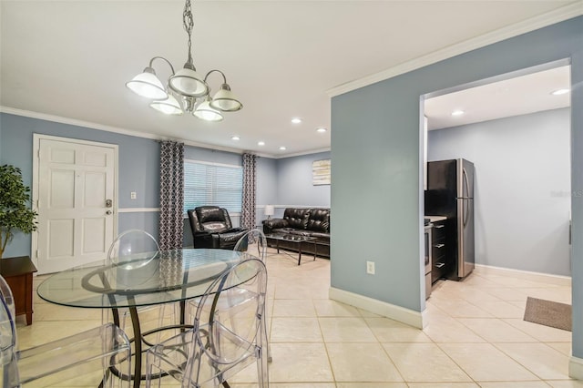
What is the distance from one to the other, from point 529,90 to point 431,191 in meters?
1.57

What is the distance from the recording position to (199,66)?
2.32 metres

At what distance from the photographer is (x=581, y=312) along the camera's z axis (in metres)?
1.59

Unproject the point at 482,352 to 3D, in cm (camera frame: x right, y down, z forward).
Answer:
(141, 117, 188)

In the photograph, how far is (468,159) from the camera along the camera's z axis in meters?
3.96

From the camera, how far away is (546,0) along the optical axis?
154 cm

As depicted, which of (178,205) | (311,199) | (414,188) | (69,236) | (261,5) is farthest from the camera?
(311,199)

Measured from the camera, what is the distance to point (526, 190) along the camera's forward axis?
3.54 meters

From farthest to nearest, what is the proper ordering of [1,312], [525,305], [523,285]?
[523,285]
[525,305]
[1,312]

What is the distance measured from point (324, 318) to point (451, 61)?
8.15 feet

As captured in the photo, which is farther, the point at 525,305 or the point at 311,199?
the point at 311,199

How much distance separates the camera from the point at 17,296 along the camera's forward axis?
2252 millimetres

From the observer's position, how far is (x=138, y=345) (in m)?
1.40

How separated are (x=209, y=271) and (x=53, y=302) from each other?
804 millimetres

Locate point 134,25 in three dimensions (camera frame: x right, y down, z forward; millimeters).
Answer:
(-1088, -1164, 1755)

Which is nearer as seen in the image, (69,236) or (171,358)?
(171,358)

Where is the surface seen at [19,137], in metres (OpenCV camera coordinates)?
(-3.77, -0.78, 3.51)

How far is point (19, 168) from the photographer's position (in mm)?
3500

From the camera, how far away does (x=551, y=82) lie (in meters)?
2.64

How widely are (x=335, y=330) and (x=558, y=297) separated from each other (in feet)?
8.92

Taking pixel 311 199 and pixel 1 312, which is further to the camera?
pixel 311 199

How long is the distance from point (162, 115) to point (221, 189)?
103 inches

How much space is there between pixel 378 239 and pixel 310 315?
39.2 inches
